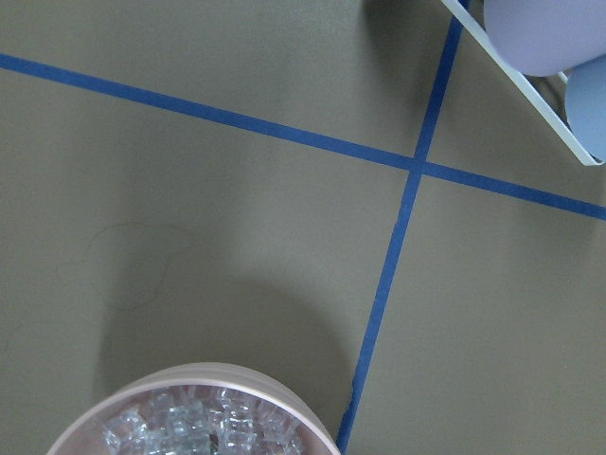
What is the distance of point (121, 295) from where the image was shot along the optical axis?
33.6cm

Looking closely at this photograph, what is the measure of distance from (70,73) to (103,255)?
0.14 metres

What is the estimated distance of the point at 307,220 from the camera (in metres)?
0.34

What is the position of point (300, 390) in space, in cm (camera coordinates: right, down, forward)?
(-0.3, 13.1, 35.0)

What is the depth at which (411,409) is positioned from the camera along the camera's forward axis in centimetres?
35.5

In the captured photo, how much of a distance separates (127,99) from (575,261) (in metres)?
0.37

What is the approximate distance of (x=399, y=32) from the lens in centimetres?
32.2

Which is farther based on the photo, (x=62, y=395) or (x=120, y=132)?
(x=62, y=395)

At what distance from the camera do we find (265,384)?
0.890ft

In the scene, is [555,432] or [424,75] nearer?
[424,75]

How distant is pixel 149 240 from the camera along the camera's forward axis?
0.33 meters

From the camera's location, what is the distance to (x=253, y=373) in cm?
29.1

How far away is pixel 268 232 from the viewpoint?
0.34 meters

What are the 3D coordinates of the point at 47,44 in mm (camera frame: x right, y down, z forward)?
(-184, -131, 314)

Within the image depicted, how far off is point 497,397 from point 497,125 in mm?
218

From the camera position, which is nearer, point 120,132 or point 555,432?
point 120,132

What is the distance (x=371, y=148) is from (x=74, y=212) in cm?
22.8

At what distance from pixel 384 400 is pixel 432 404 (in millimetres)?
39

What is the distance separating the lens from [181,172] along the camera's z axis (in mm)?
327

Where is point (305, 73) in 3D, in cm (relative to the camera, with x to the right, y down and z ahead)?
(0.1, -11.2, 32.3)

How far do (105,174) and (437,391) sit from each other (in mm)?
310
